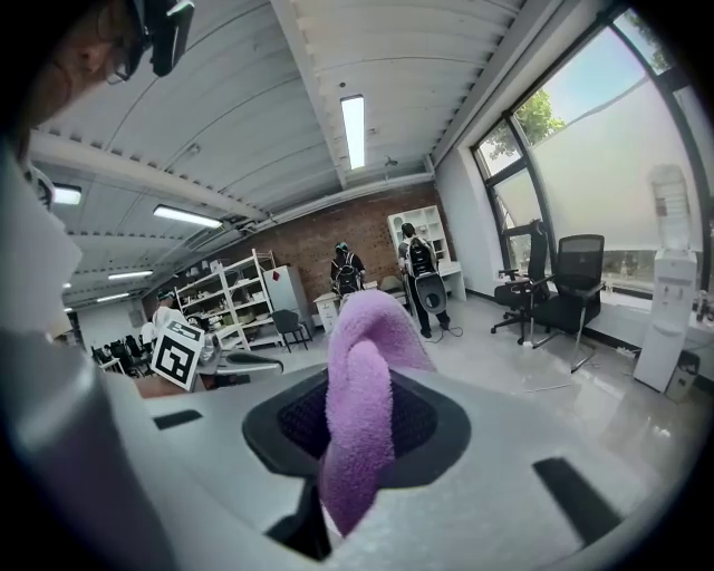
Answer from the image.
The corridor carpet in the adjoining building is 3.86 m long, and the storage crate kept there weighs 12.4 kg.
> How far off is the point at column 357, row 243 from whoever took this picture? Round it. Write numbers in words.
three hundred forty-three centimetres
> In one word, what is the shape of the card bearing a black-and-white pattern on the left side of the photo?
Square
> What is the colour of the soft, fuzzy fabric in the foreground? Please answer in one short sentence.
The fabric is purple.
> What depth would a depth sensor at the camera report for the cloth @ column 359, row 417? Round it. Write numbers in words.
eight centimetres
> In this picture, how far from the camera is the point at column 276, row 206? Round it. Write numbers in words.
three hundred thirty-three centimetres
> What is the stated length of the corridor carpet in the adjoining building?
It is 3.86 m.
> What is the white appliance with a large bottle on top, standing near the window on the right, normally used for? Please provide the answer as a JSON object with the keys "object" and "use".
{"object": "water dispenser", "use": "dispensing drinking water"}
